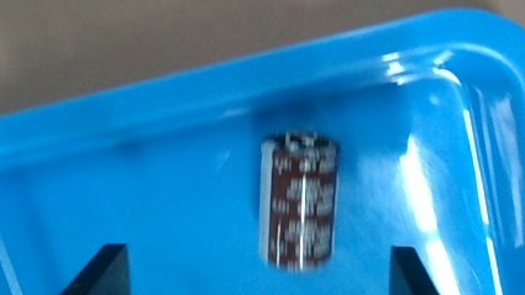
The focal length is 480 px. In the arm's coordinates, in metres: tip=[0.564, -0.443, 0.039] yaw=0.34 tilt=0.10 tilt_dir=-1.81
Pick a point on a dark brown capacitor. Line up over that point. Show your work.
Dark brown capacitor: pixel (300, 200)
Where the gripper would land: (264, 250)
Offset right in the picture ≈ 0.014 m
Offset up in the picture ≈ 0.022 m
Picture right, in the arm's axes = (cos(yaw), sin(yaw)) = (cos(0.34), sin(0.34)) = (0.943, 0.333)
Picture up, in the arm's axes = (-sin(yaw), cos(yaw)) = (-0.333, 0.943)
Move = offset right × picture right + offset up × picture up = 0.014 × (0.943, 0.333) + 0.022 × (-0.333, 0.943) = (0.006, 0.025) m
New position = tip + move = (0.564, -0.443) + (0.006, 0.025) = (0.570, -0.418) m
Length of the move = √(0.006² + 0.025²) = 0.026 m
Lined up already (within 0.02 m)? 0.026 ≥ 0.02, so no
